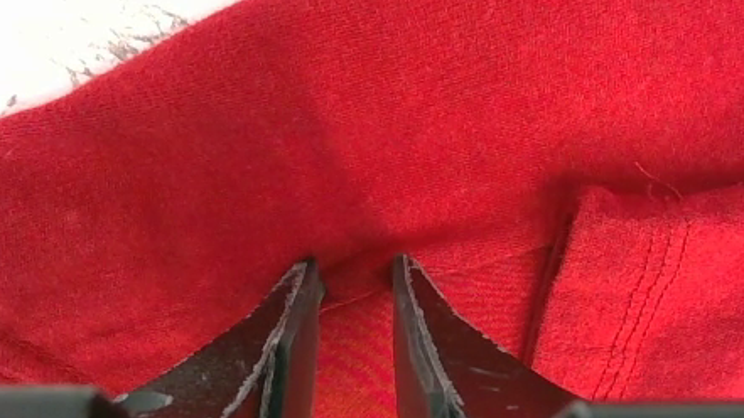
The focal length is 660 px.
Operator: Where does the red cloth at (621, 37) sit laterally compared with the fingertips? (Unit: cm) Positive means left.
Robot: -5.5
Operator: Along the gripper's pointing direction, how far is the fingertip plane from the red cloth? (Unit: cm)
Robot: 2.9
